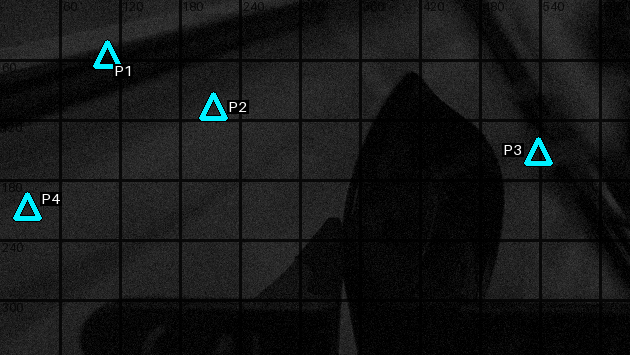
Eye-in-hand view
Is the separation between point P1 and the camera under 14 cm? No.
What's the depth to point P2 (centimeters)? About 22.8 cm.
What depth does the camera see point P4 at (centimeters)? About 16.0 cm.
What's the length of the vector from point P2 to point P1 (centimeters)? About 6.8 cm.
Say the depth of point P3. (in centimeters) About 50.5 cm.
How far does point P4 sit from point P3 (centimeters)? About 61.2 cm.
